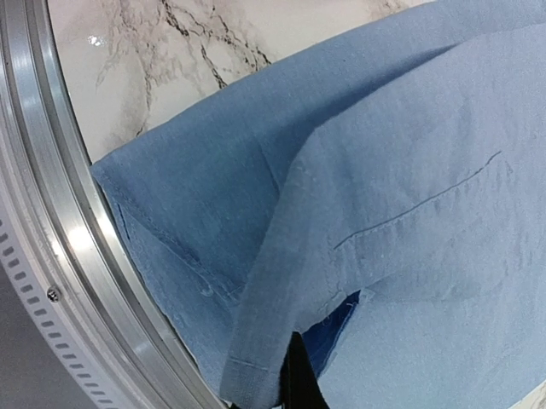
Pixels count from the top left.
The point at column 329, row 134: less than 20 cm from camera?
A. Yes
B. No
A. Yes
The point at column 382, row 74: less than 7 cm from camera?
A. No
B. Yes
A. No
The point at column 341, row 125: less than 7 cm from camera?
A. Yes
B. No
B. No
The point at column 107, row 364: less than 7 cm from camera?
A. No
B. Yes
A. No
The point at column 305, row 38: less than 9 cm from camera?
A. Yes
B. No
B. No
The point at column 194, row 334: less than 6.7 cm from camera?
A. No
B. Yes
A. No
